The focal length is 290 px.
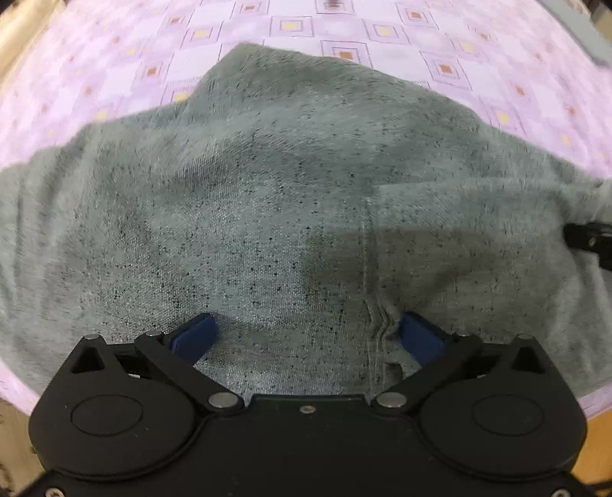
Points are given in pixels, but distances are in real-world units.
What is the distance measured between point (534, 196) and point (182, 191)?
21.1 centimetres

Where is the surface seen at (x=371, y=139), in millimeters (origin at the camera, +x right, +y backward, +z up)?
(33, -143, 60)

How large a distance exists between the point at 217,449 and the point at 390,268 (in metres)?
0.110

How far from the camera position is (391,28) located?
0.199 metres

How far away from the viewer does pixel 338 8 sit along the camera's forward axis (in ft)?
0.666

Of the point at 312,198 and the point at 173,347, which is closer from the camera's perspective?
the point at 173,347

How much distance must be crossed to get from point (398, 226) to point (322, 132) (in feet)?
0.203

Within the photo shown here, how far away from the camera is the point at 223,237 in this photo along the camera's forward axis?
0.454 feet

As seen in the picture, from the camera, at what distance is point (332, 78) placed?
15.0cm

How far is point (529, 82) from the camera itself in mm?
189

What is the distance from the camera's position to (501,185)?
142mm

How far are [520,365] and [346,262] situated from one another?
8.9cm

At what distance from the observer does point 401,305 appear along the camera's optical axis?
132 mm

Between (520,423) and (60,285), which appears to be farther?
(60,285)

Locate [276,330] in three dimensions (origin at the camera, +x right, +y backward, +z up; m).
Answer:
(-0.015, -0.133, -0.036)

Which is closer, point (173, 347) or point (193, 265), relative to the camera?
point (173, 347)

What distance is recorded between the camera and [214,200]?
14.1 centimetres

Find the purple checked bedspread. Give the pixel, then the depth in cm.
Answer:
(344, 22), 19.9 cm
